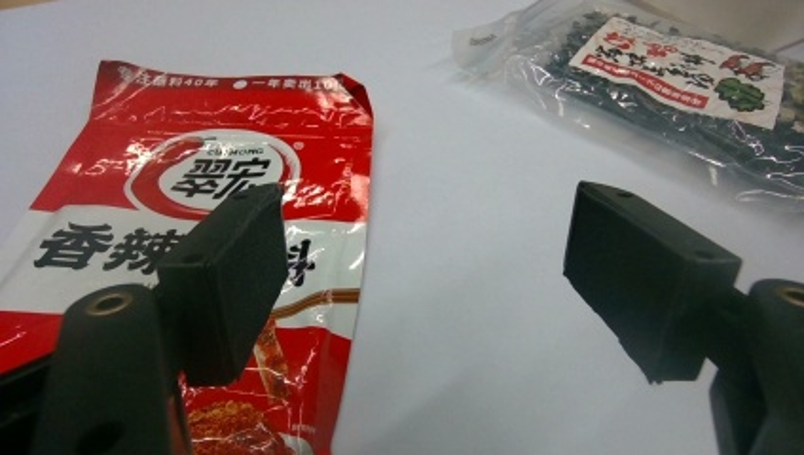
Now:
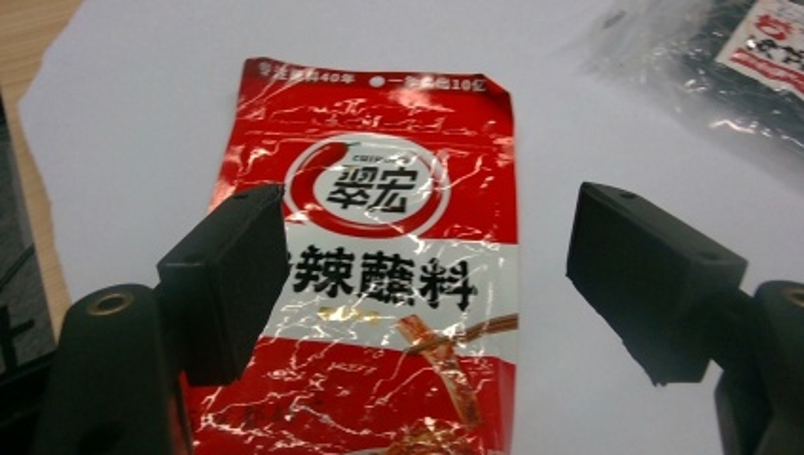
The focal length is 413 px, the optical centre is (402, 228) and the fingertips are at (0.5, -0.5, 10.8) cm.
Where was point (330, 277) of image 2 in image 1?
[151, 256]
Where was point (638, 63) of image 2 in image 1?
[501, 70]
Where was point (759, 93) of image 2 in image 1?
[609, 88]
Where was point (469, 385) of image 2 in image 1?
[282, 356]
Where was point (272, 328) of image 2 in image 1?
[62, 306]
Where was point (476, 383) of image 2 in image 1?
[292, 354]
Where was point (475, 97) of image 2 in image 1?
[335, 95]
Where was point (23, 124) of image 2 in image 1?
out of view
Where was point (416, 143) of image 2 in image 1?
[272, 137]
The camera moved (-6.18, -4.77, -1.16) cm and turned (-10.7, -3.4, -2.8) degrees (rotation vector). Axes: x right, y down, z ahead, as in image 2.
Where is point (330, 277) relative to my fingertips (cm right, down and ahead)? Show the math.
In image 1: (151, 256)
Lens distortion: small
With the camera's turn undone = (151, 256) rotated by (10.7, 3.4, 2.8) degrees = (183, 168)
Parallax in x = 183 - 330 = -147 px
Pixels from centre = 183 - 402 = -219 px
Depth = (focal length * move right - pixels from centre * move ahead) / parallax = (413 * (-6.18) - (-219) * (-1.16)) / (-147) = (-2552.34 - 254.04) / (-147) = -2806.38 / (-147) = 19.1 cm
Right of the camera = (x - centre x) * depth / focal length = (330 - 402) * 19.1 / 413 = -3.3 cm
Down from the camera = (y - centre y) * depth / focal length = (277 - 228) * 19.1 / 413 = 2.3 cm
Offset = (right, down, depth) - fingertips = (-3.3, 2.3, 19.1) - (0.5, -0.5, 10.8) = (-3.8, 2.8, 8.3) cm
Between the fingers? no
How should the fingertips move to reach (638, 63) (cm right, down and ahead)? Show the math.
In image 1: (501, 70)
Lens distortion: small
With the camera's turn undone = (501, 70) rotated by (10.7, 3.4, 2.8) degrees = (549, -24)
Parallax in x = 549 - 638 = -89 px
Pixels from centre = 549 - 402 = 147 px
Depth = (focal length * move right - pixels from centre * move ahead) / parallax = (413 * (-6.18) - 147 * (-1.16)) / (-89) = (-2552.34 - (-170.52)) / (-89) = -2381.82 / (-89) = 26.8 cm
Right of the camera: about 15.5 cm
Down from the camera: about -10.8 cm
Offset = (right, down, depth) - fingertips = (15.5, -10.8, 26.8) - (0.5, -0.5, 10.8) = (15.0, -10.3, 16.0) cm
Between the fingers? no
